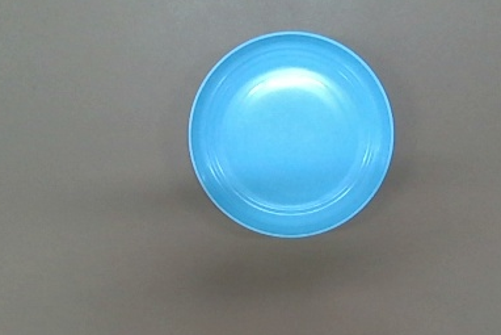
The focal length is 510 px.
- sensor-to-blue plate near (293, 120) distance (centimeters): 50.2
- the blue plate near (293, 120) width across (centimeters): 19.5
